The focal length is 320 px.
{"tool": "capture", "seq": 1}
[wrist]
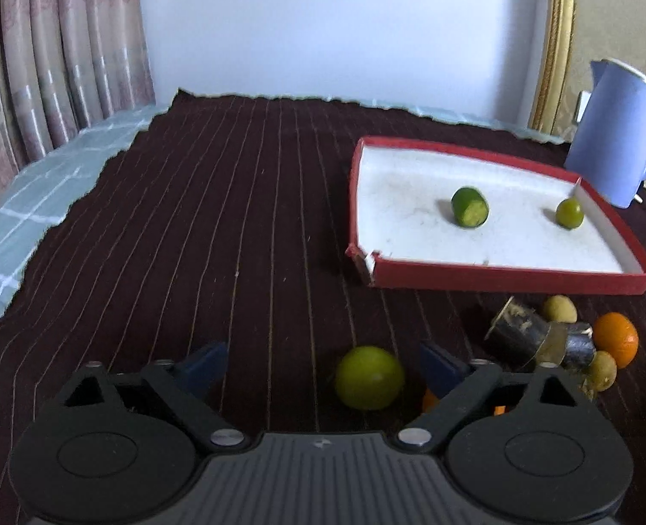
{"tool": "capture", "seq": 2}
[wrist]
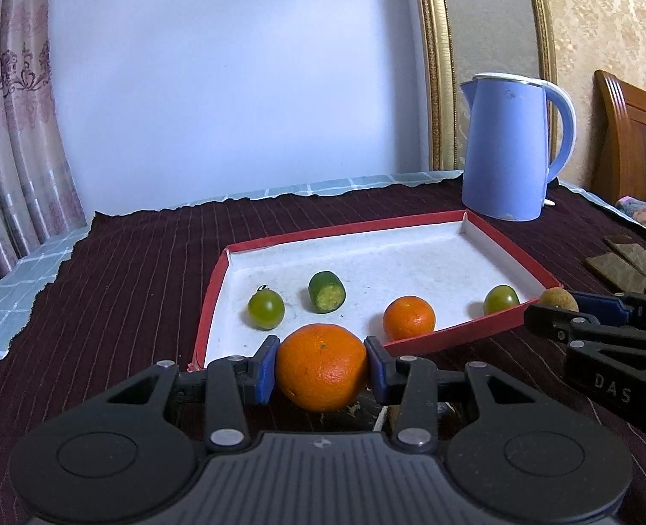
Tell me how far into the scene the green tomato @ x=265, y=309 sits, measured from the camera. approx. 276 millimeters
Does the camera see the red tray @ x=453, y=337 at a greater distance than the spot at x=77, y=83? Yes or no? no
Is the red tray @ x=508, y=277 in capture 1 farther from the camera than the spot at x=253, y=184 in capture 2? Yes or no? no
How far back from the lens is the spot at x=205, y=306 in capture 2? approx. 274 millimeters
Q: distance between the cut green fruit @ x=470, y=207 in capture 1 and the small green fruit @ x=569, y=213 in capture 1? approx. 136 millimeters
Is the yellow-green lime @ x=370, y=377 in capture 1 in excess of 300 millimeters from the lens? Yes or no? no
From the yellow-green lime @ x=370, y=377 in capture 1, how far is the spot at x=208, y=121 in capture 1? approx. 503 millimeters
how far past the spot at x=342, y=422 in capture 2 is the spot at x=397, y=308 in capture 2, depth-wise approx. 73 millimeters
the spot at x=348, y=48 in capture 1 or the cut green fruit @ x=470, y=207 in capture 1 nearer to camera the cut green fruit @ x=470, y=207 in capture 1
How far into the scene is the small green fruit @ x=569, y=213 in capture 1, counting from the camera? approx. 267 millimeters
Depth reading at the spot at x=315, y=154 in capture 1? approx. 380 millimeters
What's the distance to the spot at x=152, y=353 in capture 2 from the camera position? approx. 268 millimeters
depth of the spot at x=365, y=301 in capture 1 approx. 213 millimeters
